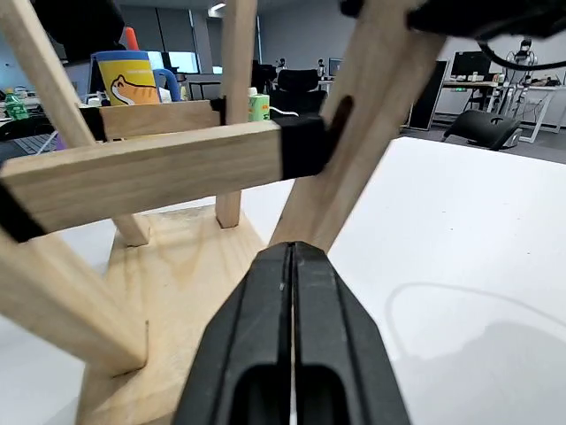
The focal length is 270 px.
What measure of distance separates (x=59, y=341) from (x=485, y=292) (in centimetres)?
27.8

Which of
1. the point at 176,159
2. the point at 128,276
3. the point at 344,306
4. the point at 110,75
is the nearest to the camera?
the point at 344,306

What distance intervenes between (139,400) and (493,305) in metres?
0.25

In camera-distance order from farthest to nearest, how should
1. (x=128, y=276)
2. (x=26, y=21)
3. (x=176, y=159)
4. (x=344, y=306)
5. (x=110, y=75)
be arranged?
(x=110, y=75) → (x=128, y=276) → (x=26, y=21) → (x=176, y=159) → (x=344, y=306)

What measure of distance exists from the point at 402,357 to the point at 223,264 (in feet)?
0.52

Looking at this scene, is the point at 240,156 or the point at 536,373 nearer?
the point at 240,156

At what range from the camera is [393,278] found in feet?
0.77

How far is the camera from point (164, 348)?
16.3 cm

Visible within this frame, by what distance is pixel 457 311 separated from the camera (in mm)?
204

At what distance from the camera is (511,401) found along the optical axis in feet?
0.47

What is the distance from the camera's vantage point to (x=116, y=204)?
94 mm

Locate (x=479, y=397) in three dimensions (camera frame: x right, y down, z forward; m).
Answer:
(0.106, 0.092, 0.148)

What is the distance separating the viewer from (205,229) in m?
0.30

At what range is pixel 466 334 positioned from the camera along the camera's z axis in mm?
185

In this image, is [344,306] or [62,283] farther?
[62,283]

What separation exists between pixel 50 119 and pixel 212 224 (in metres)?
0.17

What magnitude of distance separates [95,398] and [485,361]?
22.9cm

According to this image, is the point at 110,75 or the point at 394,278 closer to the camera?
the point at 394,278

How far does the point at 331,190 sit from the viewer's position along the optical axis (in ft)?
0.40

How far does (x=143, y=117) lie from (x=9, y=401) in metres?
0.21

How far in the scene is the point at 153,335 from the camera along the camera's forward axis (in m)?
0.17

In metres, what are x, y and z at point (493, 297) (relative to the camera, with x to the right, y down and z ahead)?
(0.165, 0.053, 0.216)

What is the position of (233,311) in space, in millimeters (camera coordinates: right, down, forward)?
(-14, 20, 66)
